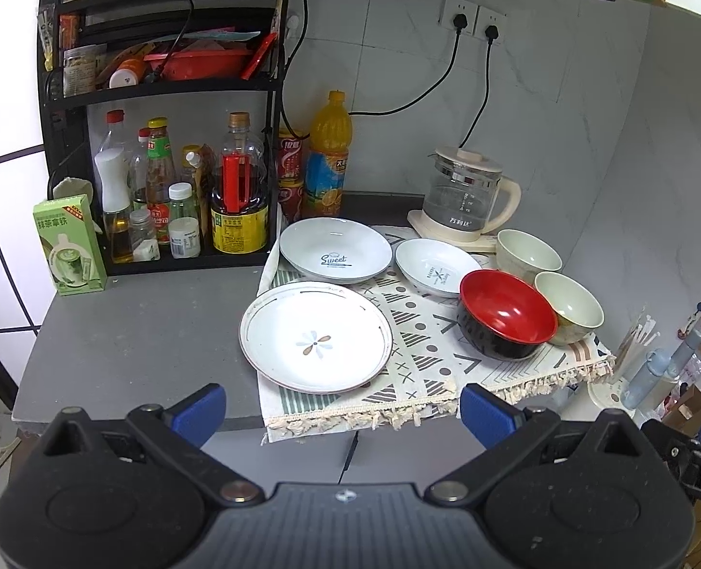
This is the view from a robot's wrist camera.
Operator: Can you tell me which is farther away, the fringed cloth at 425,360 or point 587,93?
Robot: point 587,93
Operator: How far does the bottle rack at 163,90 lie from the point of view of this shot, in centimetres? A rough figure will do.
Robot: 41 cm
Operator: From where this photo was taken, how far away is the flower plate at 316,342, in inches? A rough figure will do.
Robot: 19 in
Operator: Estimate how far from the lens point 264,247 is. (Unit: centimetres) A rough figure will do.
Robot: 61 cm
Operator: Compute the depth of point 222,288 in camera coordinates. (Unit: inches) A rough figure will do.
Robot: 22 in
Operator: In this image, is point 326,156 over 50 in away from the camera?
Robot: no
